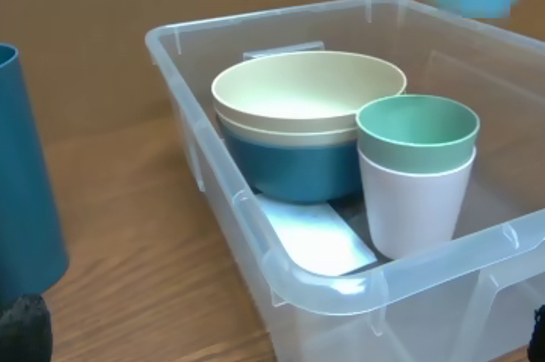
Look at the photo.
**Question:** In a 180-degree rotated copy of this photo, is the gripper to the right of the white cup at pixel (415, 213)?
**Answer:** yes

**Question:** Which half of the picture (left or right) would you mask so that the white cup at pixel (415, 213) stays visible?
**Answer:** left

